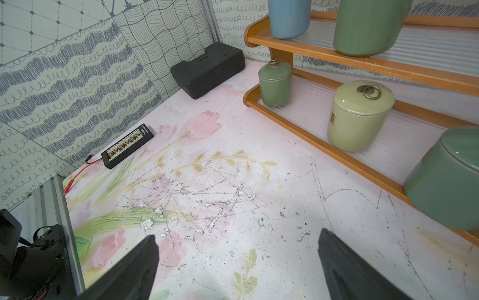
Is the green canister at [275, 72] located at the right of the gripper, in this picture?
yes
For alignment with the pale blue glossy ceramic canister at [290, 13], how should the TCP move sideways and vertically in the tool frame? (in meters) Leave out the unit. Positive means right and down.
[0.089, -0.150]
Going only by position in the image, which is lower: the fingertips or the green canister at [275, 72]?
the fingertips
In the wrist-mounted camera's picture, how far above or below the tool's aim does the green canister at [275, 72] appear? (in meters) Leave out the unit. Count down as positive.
-0.059
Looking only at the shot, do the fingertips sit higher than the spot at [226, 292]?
yes
